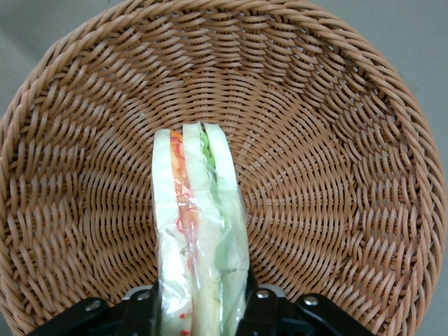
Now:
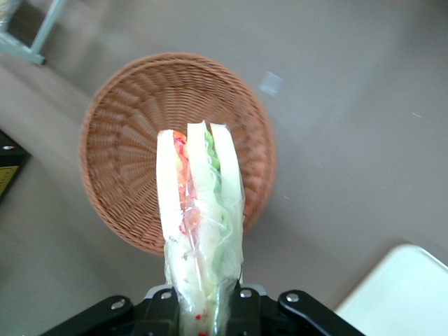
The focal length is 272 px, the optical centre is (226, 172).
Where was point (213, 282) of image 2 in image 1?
moved
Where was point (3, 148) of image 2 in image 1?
out of view
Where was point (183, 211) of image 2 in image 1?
moved
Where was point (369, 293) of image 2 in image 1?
out of view
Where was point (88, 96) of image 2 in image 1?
[32, 60]
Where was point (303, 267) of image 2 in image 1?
out of view
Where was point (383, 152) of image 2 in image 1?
out of view
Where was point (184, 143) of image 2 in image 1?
moved
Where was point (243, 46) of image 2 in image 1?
[355, 16]
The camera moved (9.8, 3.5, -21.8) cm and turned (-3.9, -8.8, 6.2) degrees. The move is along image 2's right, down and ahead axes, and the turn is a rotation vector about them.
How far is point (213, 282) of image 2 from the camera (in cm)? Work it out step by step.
Same point in image 1: it moved, so can't triangulate
Estimated depth ~ 12.2 cm
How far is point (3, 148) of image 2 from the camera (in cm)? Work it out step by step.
Same point in image 1: out of view, so can't triangulate
Estimated depth ~ 44.4 cm
